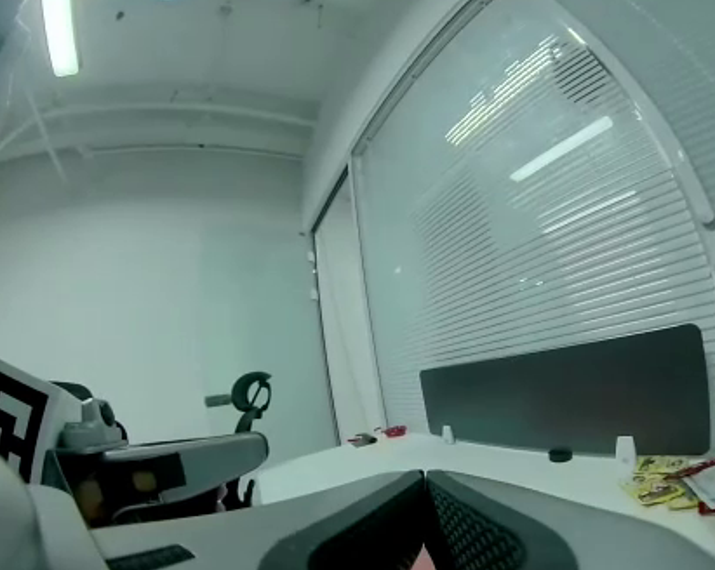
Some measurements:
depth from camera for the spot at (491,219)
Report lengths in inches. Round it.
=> 26
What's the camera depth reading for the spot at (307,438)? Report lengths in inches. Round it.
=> 67
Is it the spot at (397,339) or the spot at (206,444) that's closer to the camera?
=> spot at (206,444)
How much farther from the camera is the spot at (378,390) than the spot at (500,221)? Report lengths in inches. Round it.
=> 21
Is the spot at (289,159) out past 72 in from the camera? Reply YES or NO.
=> YES
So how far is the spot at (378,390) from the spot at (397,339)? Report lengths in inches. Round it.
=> 12
